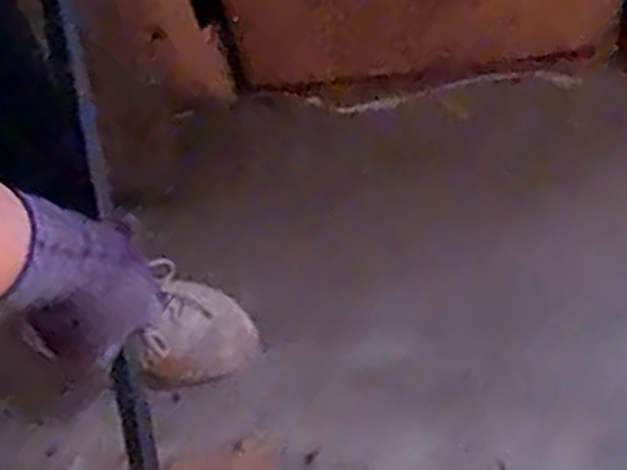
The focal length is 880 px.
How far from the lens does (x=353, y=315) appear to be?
100.6 centimetres

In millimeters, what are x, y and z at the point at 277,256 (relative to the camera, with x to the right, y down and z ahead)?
(-39, 23, 1041)

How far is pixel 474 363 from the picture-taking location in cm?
95.5

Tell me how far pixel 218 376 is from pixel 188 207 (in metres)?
0.21

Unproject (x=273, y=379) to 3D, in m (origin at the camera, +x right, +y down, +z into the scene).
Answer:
(-0.038, 0.152, 0.963)

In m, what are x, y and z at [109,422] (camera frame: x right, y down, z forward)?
(-0.219, 0.204, 1.021)

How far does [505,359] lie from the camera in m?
0.95

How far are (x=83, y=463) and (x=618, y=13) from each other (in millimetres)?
833

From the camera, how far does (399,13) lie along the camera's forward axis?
3.700ft

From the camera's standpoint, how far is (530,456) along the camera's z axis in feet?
2.88

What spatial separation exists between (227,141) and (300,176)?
100 mm

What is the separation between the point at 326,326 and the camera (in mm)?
998

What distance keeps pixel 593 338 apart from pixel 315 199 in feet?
1.22

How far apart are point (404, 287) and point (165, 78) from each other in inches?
15.35

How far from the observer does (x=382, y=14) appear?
112.6 centimetres

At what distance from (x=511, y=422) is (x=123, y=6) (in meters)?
0.65

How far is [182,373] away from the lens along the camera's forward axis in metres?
0.95

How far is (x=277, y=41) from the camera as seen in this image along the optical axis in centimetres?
113.4
